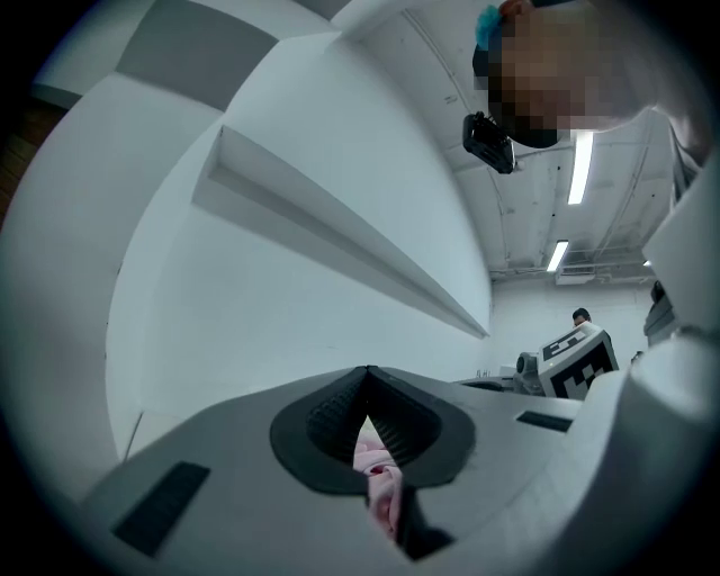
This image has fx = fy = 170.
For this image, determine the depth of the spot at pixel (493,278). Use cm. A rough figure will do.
roughly 391 centimeters
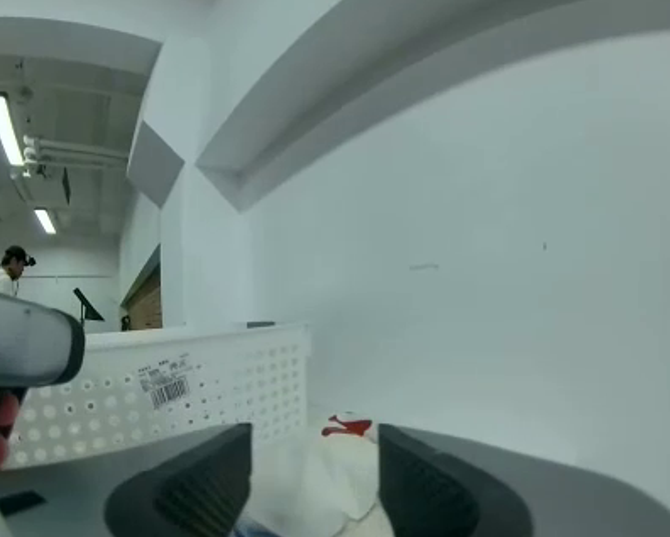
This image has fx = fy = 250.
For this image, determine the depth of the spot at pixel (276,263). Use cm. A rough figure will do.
roughly 66 centimeters
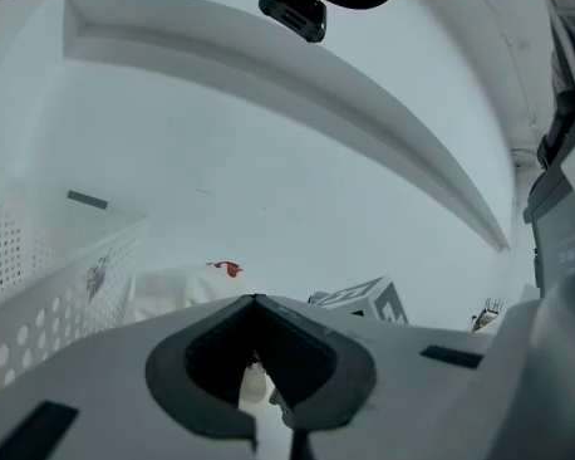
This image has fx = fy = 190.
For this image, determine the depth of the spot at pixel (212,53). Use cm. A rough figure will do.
roughly 38 centimeters
